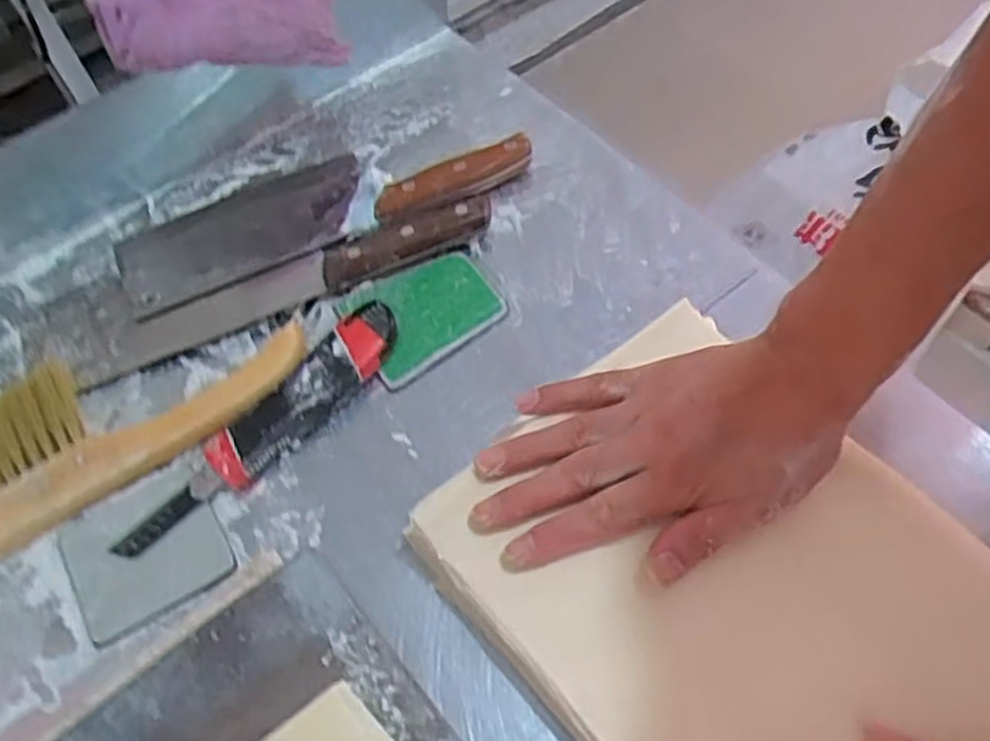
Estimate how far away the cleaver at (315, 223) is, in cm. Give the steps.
Edge pixels: (122, 282), (528, 137)
True size across the line of sight ≈ 30.9 cm
Apparent size = sqrt((528 - 122)^2 + (282 - 137)^2) = 431 px
Focal length ≈ 830 px
Depth = focal length * true size / apparent size = 830 * 30.9 / 431 = 59.5 cm
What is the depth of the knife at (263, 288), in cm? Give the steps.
Edge pixels: (79, 370), (489, 210)
True size across the line of sight ≈ 29.4 cm
Apparent size = sqrt((489 - 79)^2 + (370 - 210)^2) = 440 px
Depth = focal length * true size / apparent size = 830 * 29.4 / 440 = 55.5 cm
